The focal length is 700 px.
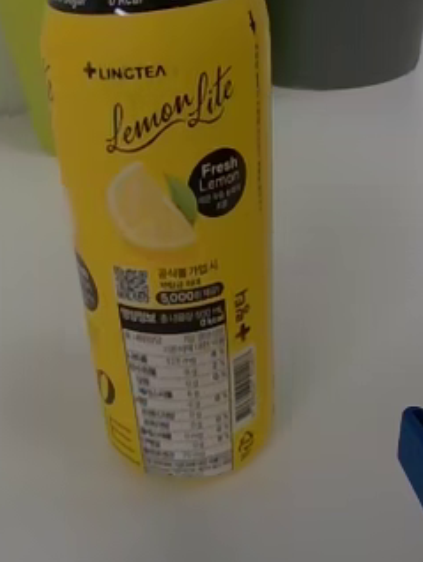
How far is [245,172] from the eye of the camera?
18.8 centimetres

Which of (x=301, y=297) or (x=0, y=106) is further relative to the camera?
(x=0, y=106)

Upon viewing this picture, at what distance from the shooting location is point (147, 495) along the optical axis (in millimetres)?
245

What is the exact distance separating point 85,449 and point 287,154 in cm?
27.4

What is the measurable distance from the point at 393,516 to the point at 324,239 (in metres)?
0.17

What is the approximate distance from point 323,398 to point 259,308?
76 mm

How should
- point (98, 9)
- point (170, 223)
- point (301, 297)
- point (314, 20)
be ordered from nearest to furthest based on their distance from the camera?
1. point (98, 9)
2. point (170, 223)
3. point (301, 297)
4. point (314, 20)

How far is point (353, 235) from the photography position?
378 millimetres

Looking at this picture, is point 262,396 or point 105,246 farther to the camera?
point 262,396

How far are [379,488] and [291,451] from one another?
3.3cm

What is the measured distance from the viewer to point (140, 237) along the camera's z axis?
0.619ft

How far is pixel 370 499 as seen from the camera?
0.24 metres

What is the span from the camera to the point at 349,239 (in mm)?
374

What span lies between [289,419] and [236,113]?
0.447 ft

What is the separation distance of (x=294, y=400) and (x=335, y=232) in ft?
0.43

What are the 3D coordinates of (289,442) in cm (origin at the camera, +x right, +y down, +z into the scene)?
(2.8, 5.9, 26.2)

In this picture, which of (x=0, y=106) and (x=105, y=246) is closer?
(x=105, y=246)

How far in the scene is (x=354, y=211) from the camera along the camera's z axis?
1.311 feet

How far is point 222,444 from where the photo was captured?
0.24 m

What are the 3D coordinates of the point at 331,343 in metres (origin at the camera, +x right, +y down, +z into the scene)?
(0.051, 0.026, 0.306)

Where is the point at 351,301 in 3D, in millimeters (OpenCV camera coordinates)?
(64, 9, 330)

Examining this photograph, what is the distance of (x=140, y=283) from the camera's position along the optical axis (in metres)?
0.20

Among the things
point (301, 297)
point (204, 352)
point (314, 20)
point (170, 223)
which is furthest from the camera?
point (314, 20)
